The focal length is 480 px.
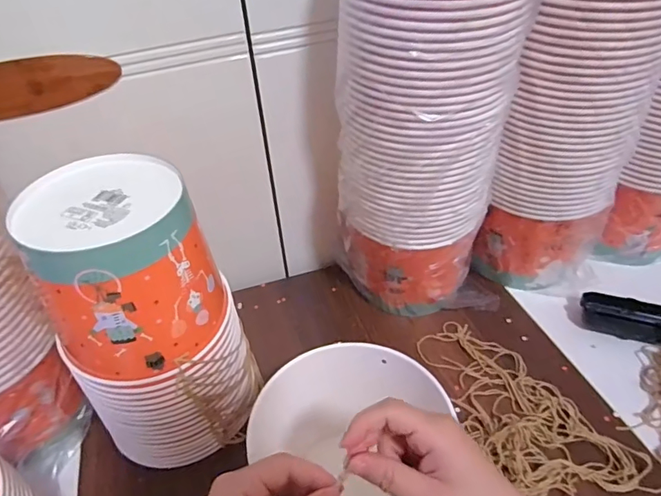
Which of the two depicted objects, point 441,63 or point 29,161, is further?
point 29,161

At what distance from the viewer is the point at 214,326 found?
43.0cm

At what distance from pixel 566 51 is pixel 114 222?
42.7 cm

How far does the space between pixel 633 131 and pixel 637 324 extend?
0.24 metres

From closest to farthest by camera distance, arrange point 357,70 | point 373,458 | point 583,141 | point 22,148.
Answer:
point 373,458 → point 357,70 → point 583,141 → point 22,148

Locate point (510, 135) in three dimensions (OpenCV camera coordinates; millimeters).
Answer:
(193, -121, 522)

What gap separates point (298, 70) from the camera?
1.795 feet

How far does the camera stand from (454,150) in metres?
0.46

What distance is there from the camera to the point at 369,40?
410 millimetres

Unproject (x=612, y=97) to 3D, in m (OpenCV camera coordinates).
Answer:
(0.272, -0.146, 0.473)

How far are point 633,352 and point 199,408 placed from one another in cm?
50.9

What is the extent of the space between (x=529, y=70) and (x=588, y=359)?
341mm

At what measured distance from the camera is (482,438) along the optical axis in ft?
1.62

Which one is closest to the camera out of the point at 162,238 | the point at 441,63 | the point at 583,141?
the point at 162,238

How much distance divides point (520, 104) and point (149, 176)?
37.1 cm

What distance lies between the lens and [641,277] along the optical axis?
679mm

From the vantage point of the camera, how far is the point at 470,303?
0.63 metres

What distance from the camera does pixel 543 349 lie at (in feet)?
1.93

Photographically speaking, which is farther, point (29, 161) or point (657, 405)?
point (29, 161)

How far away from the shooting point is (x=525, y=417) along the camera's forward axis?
503 millimetres

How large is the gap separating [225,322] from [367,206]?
0.19 metres

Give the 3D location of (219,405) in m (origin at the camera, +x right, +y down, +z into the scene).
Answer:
(-0.112, 0.159, 0.471)

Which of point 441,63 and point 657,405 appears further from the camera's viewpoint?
point 657,405
